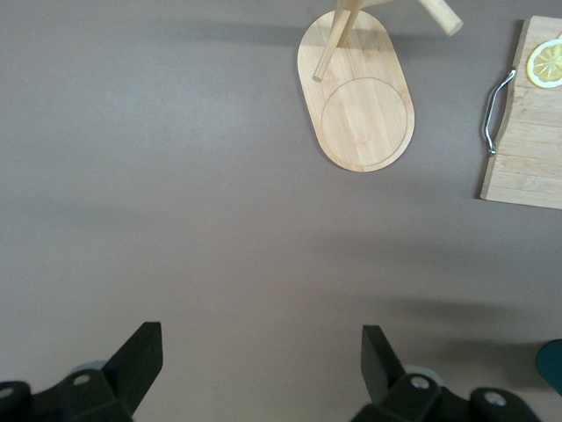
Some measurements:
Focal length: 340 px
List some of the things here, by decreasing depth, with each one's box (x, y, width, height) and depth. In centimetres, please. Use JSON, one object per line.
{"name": "wooden cutting board", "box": [481, 17, 81, 192], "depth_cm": 46.9}
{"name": "wooden mug tree", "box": [299, 0, 164, 171], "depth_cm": 46.9}

